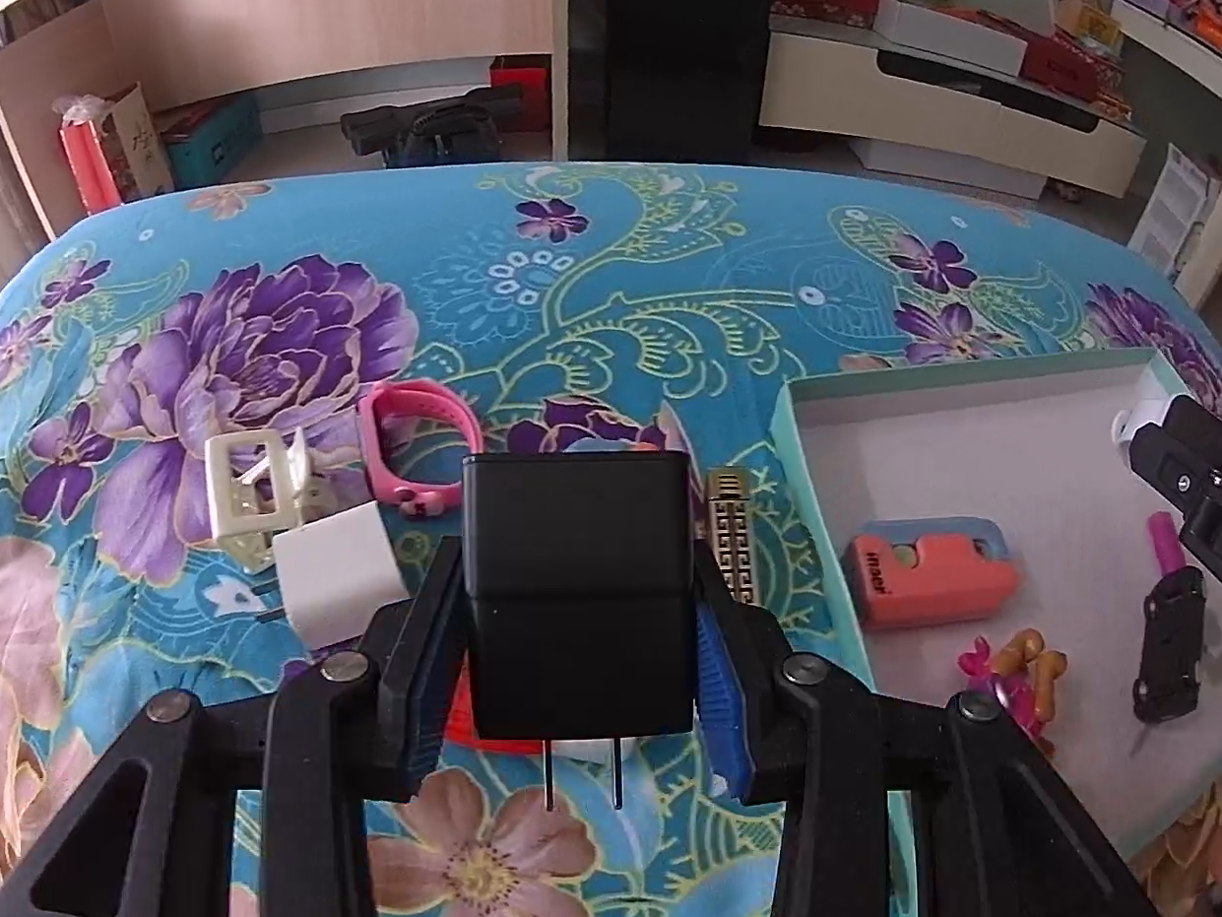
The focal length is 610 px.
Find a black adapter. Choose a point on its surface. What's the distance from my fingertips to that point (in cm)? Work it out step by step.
Where the fingertips would meet: pixel (566, 551), depth: about 13.1 cm
Black adapter: pixel (575, 546), depth: about 10.0 cm
Ahead = object depth - fingertip depth = 10.0 - 13.1 = -3.1 cm
Right of the fingertips: about 0.1 cm
Down from the fingertips: about -0.9 cm
Total distance = sqrt(ahead^2 + right^2 + down^2) = sqrt((-3.1)^2 + 0.1^2 + (-0.9)^2) = 3.2 cm
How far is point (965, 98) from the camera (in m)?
1.09
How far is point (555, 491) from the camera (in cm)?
10.4
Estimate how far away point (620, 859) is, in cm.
14.3
